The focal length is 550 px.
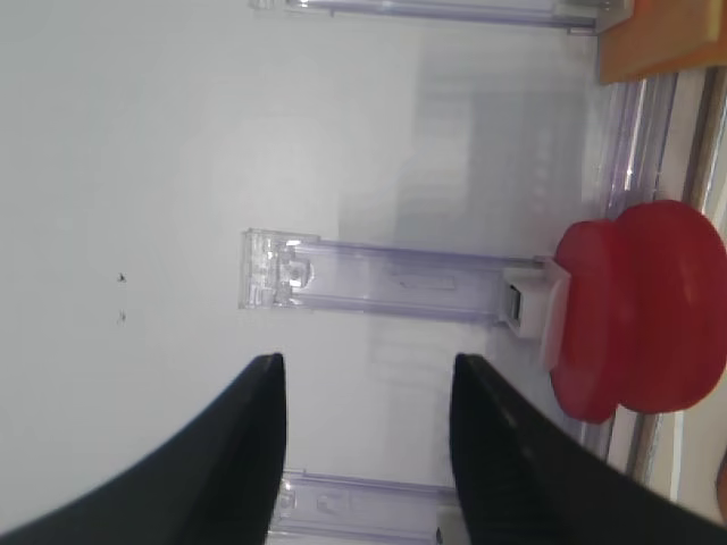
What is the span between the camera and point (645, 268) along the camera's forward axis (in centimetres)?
20.2

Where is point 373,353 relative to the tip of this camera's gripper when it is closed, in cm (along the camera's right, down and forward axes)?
(0.3, 2.6, 16.2)

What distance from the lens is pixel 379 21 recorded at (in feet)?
0.83

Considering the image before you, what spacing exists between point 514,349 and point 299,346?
10.8 centimetres

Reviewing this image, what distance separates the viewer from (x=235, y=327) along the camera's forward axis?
0.928 ft

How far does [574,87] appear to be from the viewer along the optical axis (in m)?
0.25

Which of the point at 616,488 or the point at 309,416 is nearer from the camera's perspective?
the point at 616,488

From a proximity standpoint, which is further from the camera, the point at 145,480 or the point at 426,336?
the point at 426,336

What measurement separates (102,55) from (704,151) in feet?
0.91

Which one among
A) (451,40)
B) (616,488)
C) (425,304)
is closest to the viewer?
(616,488)

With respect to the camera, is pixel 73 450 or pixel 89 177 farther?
pixel 73 450

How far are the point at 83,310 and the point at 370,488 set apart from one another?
17.5 centimetres

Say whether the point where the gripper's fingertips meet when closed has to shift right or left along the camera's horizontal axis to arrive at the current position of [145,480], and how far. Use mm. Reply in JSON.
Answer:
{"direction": "left", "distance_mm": 29}

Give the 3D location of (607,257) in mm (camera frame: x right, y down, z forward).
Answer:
(86, 3, 199)

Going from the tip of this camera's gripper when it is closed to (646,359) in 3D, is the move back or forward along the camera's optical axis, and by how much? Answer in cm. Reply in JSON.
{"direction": "forward", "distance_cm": 8.0}

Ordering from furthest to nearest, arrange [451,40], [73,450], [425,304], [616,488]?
[73,450], [425,304], [451,40], [616,488]

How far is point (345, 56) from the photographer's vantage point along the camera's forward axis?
0.838 feet

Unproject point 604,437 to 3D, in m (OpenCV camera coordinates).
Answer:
(0.122, 0.096, 0.285)

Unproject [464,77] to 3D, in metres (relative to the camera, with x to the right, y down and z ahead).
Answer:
(0.045, -0.078, 0.255)

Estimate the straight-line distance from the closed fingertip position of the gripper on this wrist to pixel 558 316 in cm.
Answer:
13.0

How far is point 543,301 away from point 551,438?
5.98 inches

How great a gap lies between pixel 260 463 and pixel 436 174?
18.9 centimetres

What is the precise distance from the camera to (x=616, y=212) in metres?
0.26

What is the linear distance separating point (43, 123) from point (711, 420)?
0.36 meters

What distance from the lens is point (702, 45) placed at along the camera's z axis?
16.7 centimetres

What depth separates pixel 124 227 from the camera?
0.28 metres

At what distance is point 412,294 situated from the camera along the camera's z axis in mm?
275
